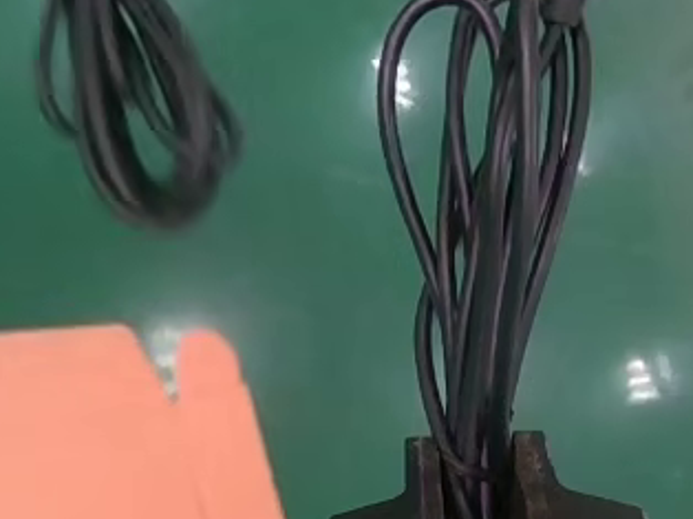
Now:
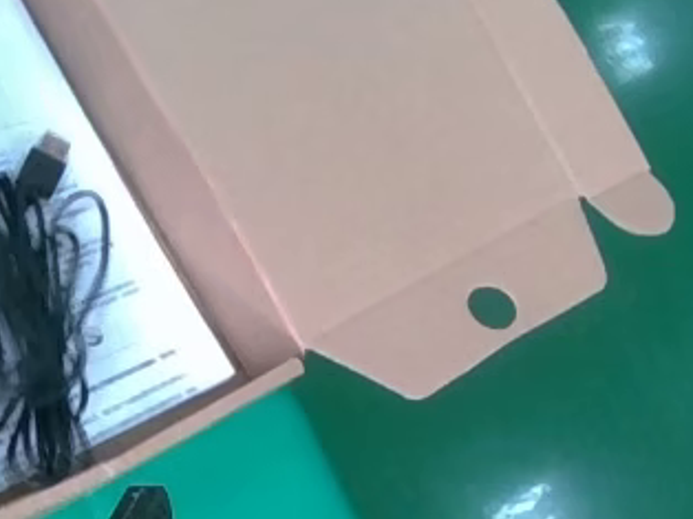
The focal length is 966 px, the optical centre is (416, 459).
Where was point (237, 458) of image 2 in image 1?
out of view
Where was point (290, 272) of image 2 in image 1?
out of view
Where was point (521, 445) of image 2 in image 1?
out of view
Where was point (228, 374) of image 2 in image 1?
out of view
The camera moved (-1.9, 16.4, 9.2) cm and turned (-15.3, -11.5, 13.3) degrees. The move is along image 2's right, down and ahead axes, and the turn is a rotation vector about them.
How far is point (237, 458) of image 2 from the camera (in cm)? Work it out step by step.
In image 1: out of view, so can't triangulate
Depth by eye ≈ 43.5 cm
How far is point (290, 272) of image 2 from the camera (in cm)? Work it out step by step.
In image 1: out of view, so can't triangulate
Depth by eye ≈ 41.1 cm
